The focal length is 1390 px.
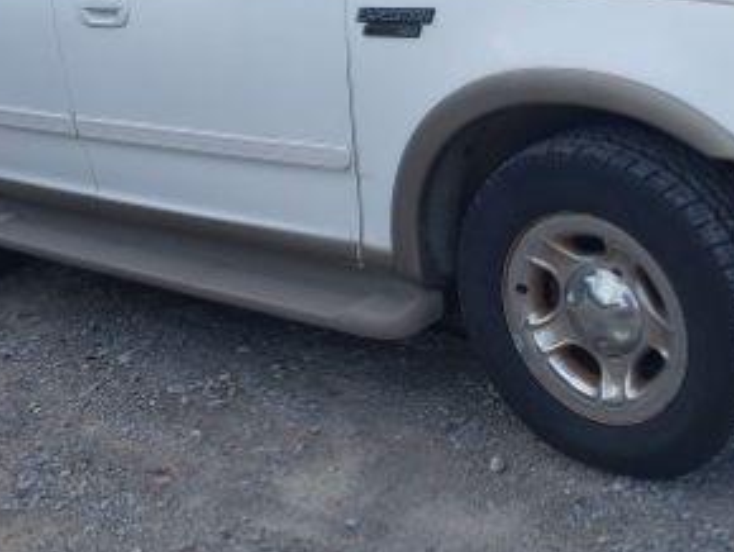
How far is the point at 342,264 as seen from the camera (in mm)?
3845

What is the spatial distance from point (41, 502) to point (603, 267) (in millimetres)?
1678

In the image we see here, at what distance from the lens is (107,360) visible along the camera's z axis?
188 inches

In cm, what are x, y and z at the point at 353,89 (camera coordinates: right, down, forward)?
(-4, -47, 353)

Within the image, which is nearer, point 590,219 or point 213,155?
point 590,219

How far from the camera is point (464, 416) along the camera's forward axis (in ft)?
12.8

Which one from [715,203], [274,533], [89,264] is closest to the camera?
[715,203]

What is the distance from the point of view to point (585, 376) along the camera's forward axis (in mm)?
3413

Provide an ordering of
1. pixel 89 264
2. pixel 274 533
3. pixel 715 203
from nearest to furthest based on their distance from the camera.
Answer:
pixel 715 203
pixel 274 533
pixel 89 264

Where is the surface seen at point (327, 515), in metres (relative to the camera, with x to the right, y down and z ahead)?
(-0.09, 0.59, 3.56)

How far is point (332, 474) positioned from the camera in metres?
3.75

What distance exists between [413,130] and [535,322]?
56cm

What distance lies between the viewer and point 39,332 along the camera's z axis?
5.14 metres

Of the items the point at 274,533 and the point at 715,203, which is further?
the point at 274,533

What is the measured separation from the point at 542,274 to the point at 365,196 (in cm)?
54

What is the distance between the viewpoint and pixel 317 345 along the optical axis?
4.54 m

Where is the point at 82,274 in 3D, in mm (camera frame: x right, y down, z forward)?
(-1130, -11, 5699)

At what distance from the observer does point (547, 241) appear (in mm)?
3291

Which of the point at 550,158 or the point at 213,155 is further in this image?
the point at 213,155

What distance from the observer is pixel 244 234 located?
4055 mm

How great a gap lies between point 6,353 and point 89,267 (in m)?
0.62

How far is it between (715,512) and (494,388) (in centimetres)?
84

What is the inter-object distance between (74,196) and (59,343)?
2.00 ft
